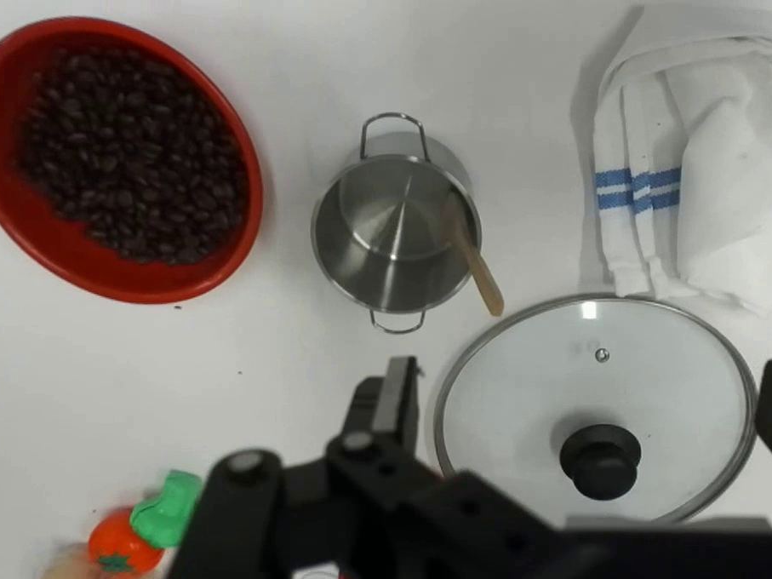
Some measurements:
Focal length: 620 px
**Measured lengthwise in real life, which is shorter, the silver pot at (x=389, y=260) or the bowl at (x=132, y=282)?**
the silver pot

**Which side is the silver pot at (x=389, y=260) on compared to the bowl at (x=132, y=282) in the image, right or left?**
right

